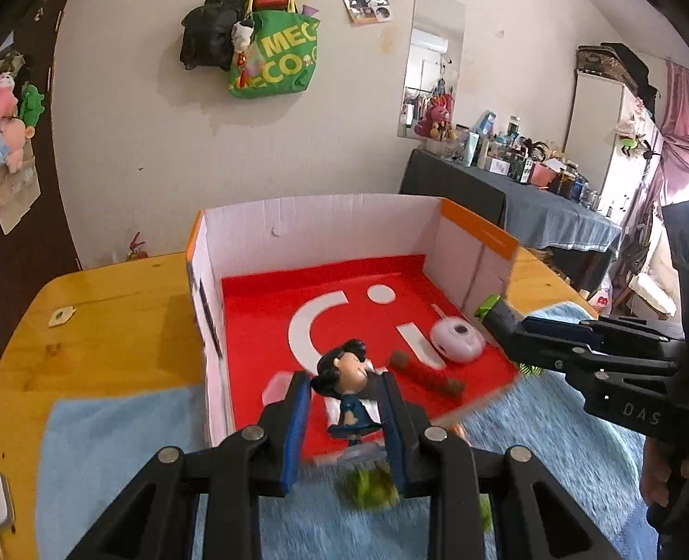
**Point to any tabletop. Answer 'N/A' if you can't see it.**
(109,320)

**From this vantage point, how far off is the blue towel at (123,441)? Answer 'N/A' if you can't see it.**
Approximately 15.5 cm

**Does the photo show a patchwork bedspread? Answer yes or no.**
No

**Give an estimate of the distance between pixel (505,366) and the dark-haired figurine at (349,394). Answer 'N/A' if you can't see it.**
Approximately 20.3 cm

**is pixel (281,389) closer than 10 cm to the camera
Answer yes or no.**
No

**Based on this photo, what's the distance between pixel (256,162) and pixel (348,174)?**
Approximately 42.1 cm

